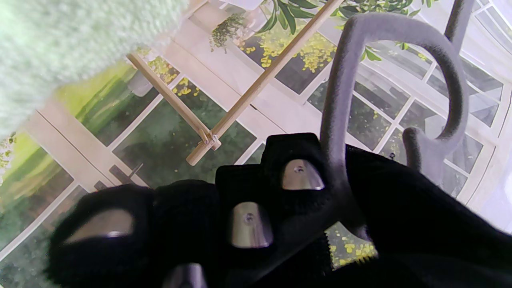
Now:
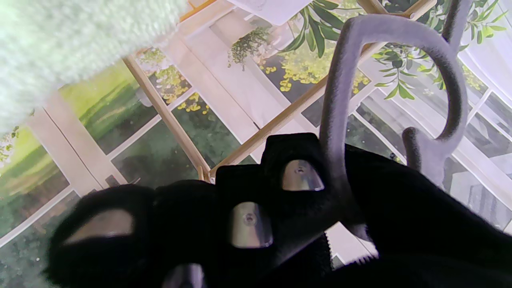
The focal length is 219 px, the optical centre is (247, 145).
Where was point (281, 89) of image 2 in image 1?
[262, 65]
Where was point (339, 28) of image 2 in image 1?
[307, 7]
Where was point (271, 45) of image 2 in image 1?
[248, 28]
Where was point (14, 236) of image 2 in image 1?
[24, 238]
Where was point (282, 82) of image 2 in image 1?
[262, 59]
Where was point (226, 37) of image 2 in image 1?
[205, 25]
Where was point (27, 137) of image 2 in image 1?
[25, 141]
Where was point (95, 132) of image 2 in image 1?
[93, 127]
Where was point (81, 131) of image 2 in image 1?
[79, 128]
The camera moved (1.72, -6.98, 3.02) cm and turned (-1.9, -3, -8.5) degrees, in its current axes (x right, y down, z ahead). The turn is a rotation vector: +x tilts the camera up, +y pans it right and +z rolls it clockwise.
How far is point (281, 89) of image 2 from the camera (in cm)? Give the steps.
In image 1: (262, 65)
Lens distortion: small
With the camera's turn undone = (262, 65) rotated by (1.9, 3, 8.5) degrees = (286, 60)
Disparity in y = 60 - 89 = -29 px
Pixels from centre = 60 - 145 = -85 px
Depth = (focal length · move down - pixels from centre · move ahead) / disparity = (219 · (-6.98) - (-85) · 3.02) / (-29) = (-1528.62 - (-256.7)) / (-29) = -1271.92 / (-29) = 43.9 cm
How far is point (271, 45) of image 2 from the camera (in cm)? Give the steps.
In image 1: (248, 28)
Lens distortion: small
With the camera's turn undone = (248, 28) rotated by (1.9, 3, 8.5) degrees = (278, 20)
Disparity in y = 20 - 45 = -25 px
Pixels from centre = 20 - 145 = -125 px
Depth = (focal length · move down - pixels from centre · move ahead) / disparity = (219 · (-6.98) - (-125) · 3.02) / (-25) = (-1528.62 - (-377.5)) / (-25) = -1151.12 / (-25) = 46.0 cm
